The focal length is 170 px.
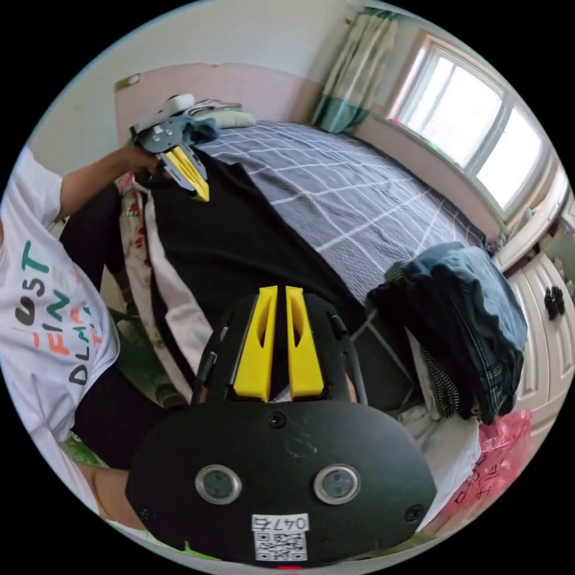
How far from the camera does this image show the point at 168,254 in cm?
28.7

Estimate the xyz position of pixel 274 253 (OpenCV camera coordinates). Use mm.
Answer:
(-33, -84, 354)

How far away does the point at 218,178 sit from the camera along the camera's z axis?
42.5cm

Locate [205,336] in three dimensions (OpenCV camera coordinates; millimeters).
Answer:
(-136, 70, 246)

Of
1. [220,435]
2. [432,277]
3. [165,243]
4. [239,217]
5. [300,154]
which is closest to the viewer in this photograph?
[220,435]

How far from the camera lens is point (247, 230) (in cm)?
36.6

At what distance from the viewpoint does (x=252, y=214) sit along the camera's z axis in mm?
393

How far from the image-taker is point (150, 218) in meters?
0.307

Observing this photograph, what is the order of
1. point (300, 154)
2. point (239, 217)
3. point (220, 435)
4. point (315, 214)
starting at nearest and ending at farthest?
1. point (220, 435)
2. point (239, 217)
3. point (315, 214)
4. point (300, 154)

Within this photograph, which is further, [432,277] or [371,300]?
[371,300]

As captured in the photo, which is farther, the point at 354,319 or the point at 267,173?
the point at 267,173

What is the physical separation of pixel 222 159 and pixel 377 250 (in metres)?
0.658

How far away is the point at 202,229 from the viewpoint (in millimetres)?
336

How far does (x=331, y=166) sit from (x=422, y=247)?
0.576m

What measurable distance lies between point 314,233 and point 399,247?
0.319m

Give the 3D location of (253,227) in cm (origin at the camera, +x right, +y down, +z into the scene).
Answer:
(-8.6, -15.5, 37.6)

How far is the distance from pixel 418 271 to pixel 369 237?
0.317m

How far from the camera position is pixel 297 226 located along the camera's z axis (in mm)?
422

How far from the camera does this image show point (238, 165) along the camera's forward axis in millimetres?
469

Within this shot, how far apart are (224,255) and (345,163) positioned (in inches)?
36.72

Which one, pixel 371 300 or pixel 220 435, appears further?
pixel 371 300

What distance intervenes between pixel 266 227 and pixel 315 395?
386mm

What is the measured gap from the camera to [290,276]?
0.333 m
